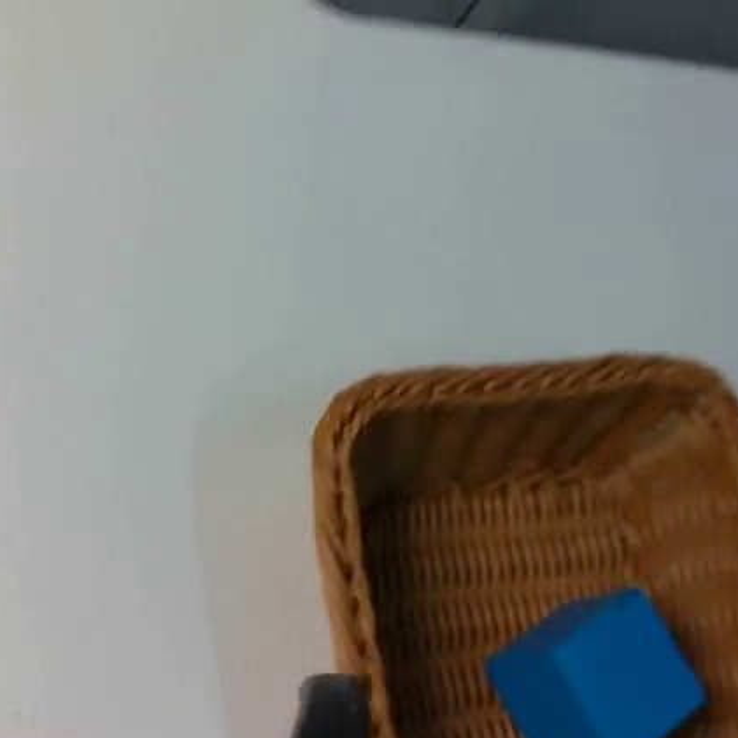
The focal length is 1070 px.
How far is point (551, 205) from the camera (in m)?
0.530
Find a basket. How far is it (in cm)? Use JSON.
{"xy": [335, 456], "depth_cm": 38.6}
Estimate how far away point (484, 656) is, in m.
0.445
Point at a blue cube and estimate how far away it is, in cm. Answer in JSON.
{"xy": [593, 681], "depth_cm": 39.8}
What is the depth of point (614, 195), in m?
0.545
